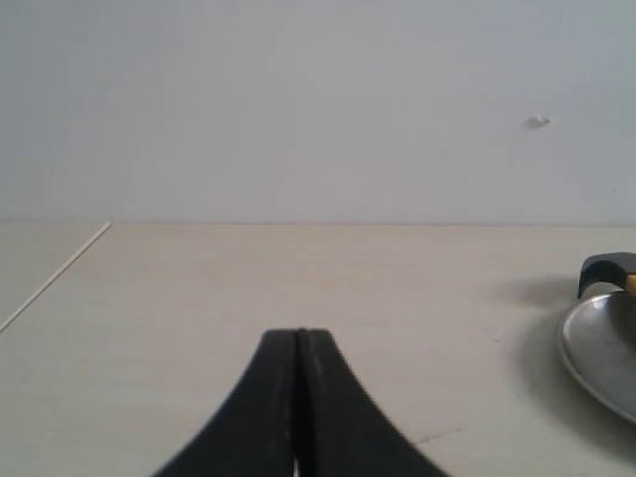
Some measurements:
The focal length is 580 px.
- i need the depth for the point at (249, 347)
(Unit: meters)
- It's 0.496 m away.
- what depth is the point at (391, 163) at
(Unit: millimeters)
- I'd say 672 mm.
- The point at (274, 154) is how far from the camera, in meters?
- The depth is 0.677 m.
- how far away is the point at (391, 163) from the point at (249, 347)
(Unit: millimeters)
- Approximately 288 mm.
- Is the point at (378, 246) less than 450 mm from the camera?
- no
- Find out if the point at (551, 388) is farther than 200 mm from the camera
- yes
